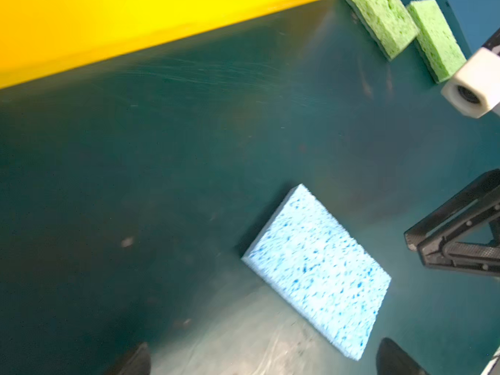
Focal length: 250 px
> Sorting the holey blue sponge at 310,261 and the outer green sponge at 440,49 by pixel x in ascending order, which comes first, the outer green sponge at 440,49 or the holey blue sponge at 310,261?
The holey blue sponge.
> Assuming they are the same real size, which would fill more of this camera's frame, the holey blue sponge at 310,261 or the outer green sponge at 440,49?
The holey blue sponge.
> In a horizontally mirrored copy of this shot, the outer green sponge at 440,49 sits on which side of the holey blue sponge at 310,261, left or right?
Left.
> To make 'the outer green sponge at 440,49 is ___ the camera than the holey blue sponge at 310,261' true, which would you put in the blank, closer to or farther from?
Farther from.
